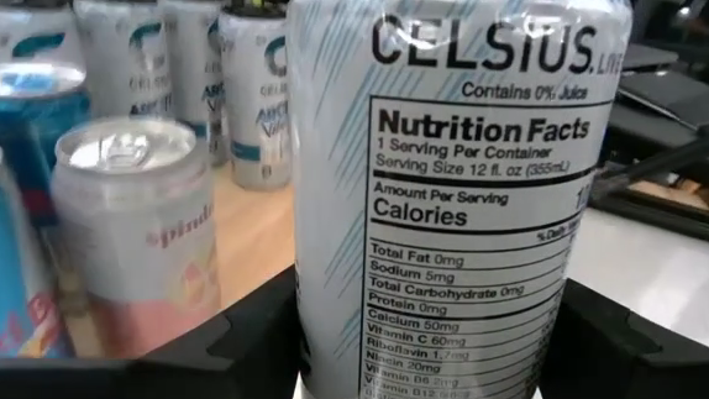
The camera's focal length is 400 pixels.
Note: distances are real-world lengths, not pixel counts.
How long would a straight line from pixel (171, 369) to pixel (305, 155) be?
Answer: 3.8 centimeters
If I'm looking through this camera, how far away is pixel (305, 155)?
Answer: 6.8 centimeters
how about pixel (436, 332), is it farther than 10 centimeters from the camera
(Y/N)
Answer: N
Pixel (171, 369) or pixel (277, 16), farther from camera?
Answer: pixel (277, 16)
